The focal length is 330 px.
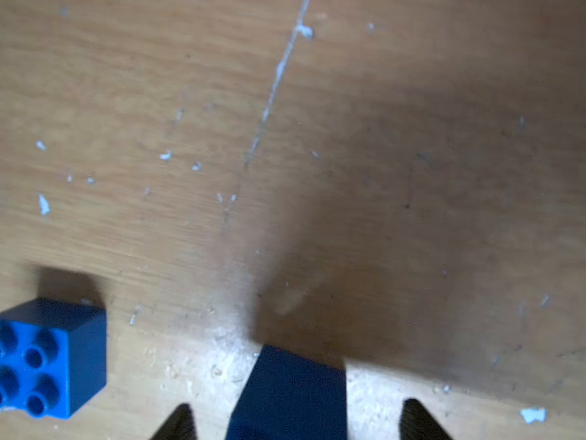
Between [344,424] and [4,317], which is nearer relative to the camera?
[344,424]

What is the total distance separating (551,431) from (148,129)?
0.167 metres

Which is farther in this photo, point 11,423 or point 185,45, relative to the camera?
point 11,423

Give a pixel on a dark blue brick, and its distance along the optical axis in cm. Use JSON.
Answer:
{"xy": [285, 430], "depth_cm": 8.2}

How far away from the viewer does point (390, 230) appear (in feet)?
0.354

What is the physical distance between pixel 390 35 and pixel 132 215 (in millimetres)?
104

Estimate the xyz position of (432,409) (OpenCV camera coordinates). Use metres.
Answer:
(0.048, 0.061, 0.111)

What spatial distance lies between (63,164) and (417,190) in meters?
0.127

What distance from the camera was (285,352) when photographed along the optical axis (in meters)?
0.116

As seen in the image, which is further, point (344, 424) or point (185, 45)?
point (185, 45)

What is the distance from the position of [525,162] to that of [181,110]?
11.1cm

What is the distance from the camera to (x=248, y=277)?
11.6 centimetres

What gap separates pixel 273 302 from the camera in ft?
0.379

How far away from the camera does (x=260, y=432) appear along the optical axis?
0.080 metres

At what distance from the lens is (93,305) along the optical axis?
12.5 centimetres

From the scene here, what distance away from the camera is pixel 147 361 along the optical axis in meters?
0.125

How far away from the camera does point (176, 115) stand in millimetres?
114

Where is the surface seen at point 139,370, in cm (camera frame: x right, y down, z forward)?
(-6.0, 5.5, 12.6)

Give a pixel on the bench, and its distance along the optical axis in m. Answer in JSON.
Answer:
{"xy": [373, 95], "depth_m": 0.105}
